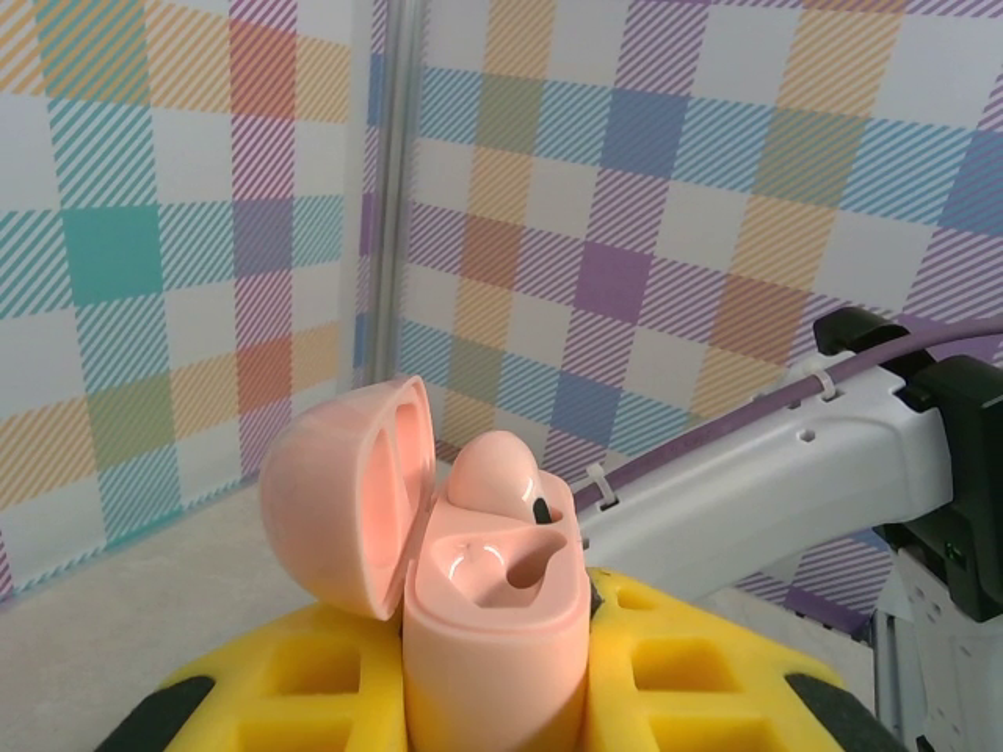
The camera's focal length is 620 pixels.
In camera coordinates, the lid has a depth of 7 cm.
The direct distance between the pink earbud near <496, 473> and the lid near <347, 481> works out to 3 cm.
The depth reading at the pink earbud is 10 cm.
